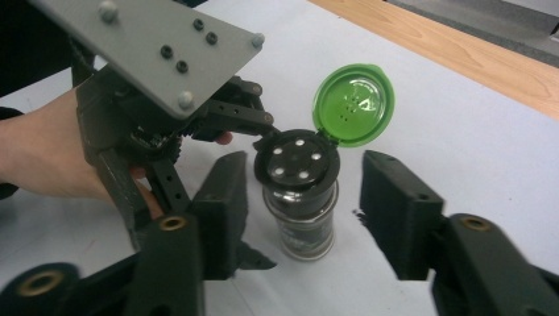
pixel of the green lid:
(353, 103)
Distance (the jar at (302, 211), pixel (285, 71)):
9.1 inches
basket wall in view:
nope
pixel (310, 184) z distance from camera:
5.1 inches
